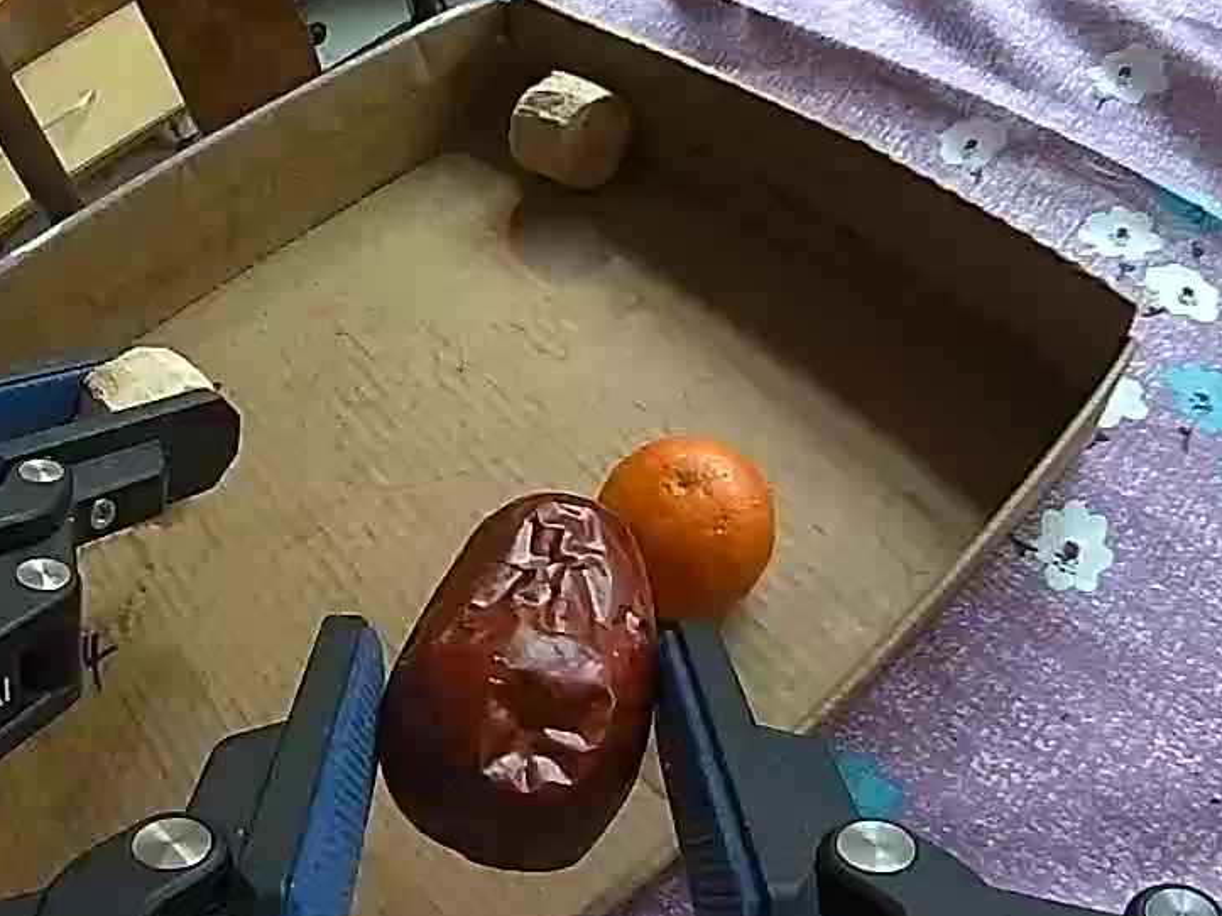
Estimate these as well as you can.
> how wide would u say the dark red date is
My estimate is 0.030 m.
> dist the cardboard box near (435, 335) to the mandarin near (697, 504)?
Close to 0.097 m.
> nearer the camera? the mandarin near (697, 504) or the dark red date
The dark red date is in front.
